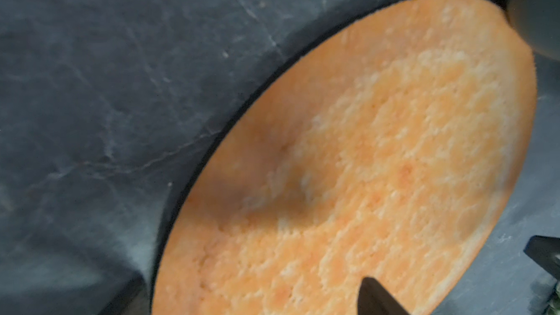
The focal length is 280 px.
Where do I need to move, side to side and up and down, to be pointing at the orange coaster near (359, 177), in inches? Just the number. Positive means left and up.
[-1.7, +1.1]
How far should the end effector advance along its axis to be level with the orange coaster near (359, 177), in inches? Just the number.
1.0
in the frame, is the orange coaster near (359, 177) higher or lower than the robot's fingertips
higher
